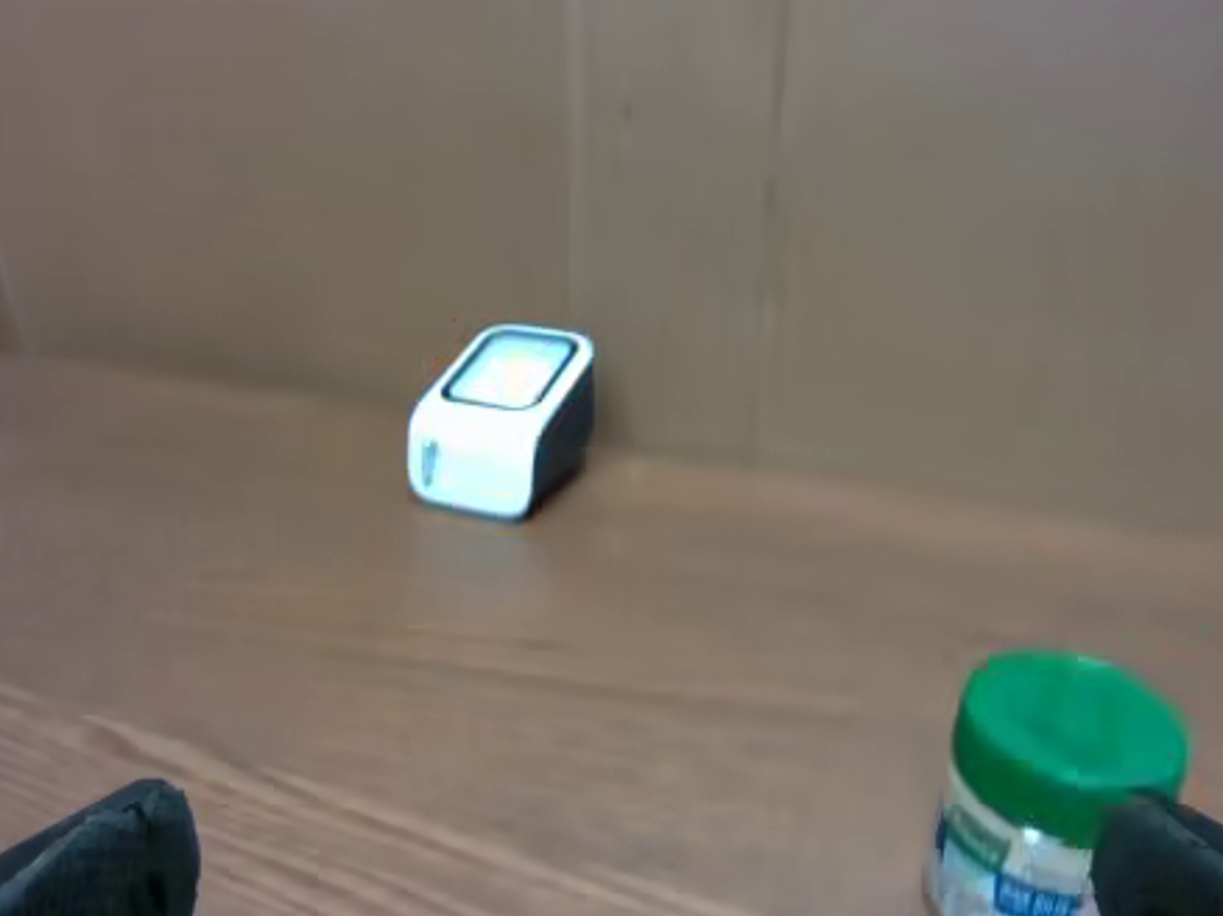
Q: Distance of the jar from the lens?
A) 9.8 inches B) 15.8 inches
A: A
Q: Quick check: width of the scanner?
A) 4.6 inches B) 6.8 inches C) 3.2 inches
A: A
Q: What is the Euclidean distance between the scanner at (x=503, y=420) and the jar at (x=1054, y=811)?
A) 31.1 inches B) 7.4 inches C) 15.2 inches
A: C
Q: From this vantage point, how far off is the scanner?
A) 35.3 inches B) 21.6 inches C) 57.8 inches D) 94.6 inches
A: B
